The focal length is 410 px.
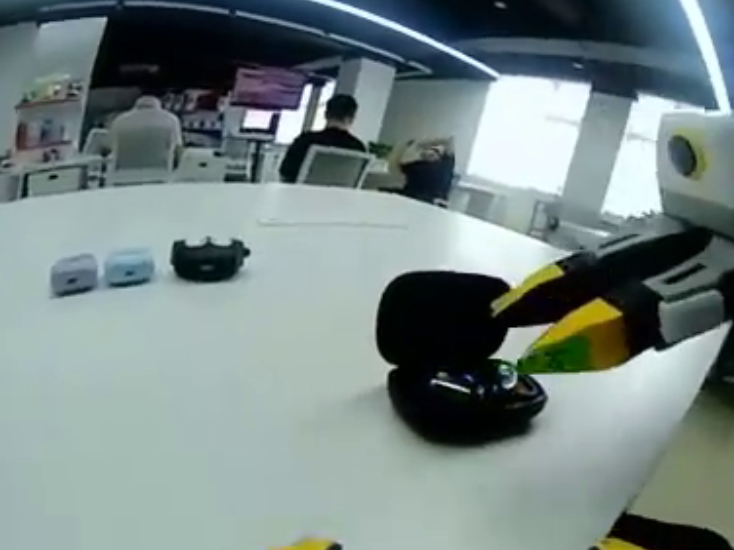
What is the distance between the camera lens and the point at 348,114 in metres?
2.436

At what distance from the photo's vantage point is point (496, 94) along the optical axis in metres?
5.418

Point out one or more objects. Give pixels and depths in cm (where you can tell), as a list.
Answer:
- small green-lit earbud (508, 373)
- open black earbud case (459, 371): 21.2 cm

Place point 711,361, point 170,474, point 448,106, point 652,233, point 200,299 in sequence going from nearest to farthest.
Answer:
1. point 170,474
2. point 652,233
3. point 200,299
4. point 711,361
5. point 448,106

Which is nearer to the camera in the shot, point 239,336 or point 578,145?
point 239,336

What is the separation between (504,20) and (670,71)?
5.942 ft

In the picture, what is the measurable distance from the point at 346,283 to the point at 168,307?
0.170 meters

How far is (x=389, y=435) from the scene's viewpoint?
18.5cm

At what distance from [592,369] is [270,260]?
35.3cm

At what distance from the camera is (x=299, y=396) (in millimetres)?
207

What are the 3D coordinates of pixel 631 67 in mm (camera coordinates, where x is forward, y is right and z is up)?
(3645, 2807, 2619)

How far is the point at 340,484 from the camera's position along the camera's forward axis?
0.151 m

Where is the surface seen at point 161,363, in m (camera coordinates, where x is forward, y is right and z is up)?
(0.218, -0.123, -0.045)

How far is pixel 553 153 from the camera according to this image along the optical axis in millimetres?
4793

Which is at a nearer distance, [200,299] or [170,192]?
[200,299]

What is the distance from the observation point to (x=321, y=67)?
6472 mm

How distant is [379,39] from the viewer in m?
5.251

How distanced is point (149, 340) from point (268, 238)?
0.303 m
